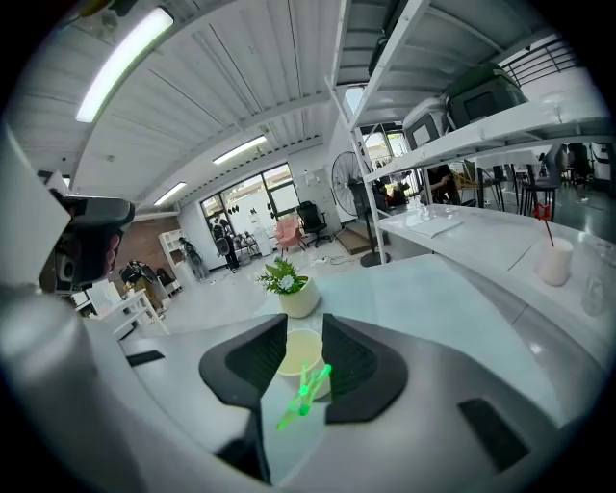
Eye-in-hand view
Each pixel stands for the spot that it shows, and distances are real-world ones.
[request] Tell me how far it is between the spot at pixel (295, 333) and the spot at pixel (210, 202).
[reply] Approx. 5.46 m.
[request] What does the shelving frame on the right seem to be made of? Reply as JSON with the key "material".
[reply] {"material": "metal"}
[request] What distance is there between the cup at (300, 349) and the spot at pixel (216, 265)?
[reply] Approx. 5.61 m.
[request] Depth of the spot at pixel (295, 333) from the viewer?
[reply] Approx. 0.22 m.
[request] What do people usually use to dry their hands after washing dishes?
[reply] A kitchen towel
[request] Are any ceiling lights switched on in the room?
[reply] Yes, some of the ceiling lights are on.
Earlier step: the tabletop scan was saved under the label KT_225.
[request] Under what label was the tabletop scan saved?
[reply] KT_225
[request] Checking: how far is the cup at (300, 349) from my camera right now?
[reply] Approx. 0.20 m.
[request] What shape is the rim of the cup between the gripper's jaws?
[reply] Round
